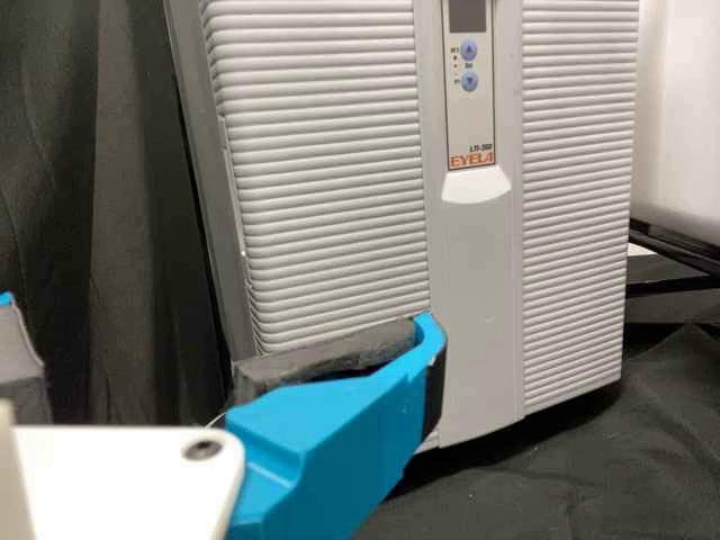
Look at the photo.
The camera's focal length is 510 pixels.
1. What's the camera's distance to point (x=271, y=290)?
The camera is 32.5 cm from point (x=271, y=290).
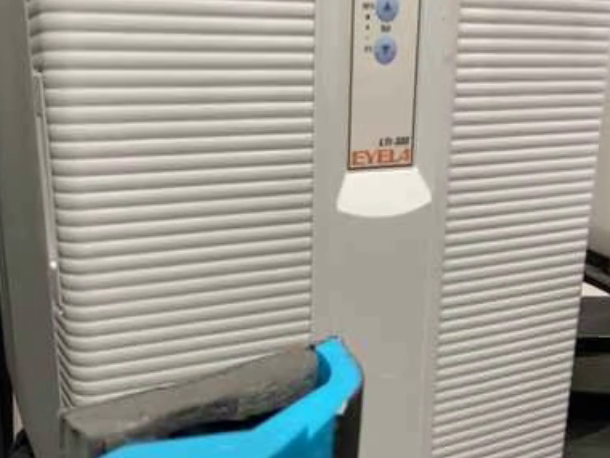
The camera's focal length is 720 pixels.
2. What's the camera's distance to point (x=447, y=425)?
The camera is 42.6 cm from point (x=447, y=425).
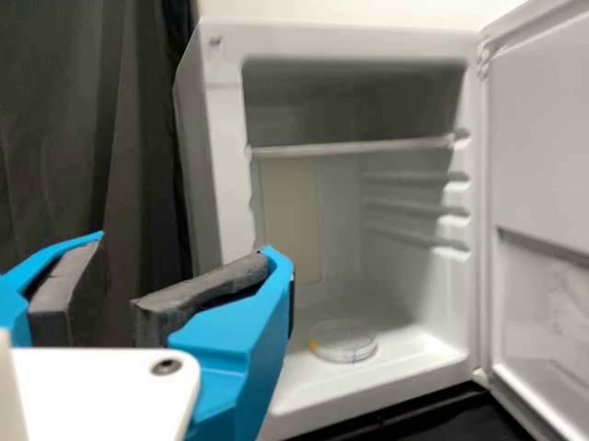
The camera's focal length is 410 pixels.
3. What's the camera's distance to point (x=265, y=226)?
The camera is 37.1 cm from point (x=265, y=226).
